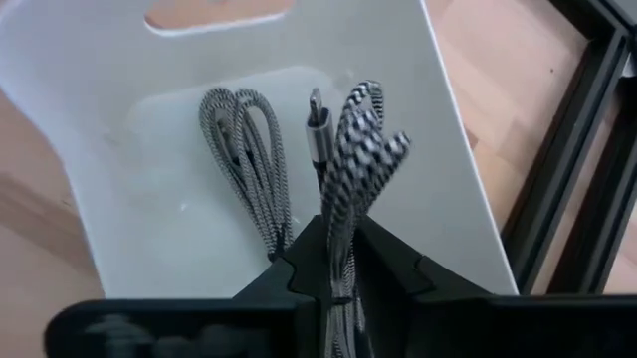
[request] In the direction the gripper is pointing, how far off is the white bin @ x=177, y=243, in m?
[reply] Along the tool axis, the white bin @ x=177, y=243 sits beyond the tool tip by 0.044 meters.
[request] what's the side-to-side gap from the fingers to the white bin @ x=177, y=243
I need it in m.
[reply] The arm's lateral step to align the jaws with the white bin @ x=177, y=243 is 0.081 meters left.
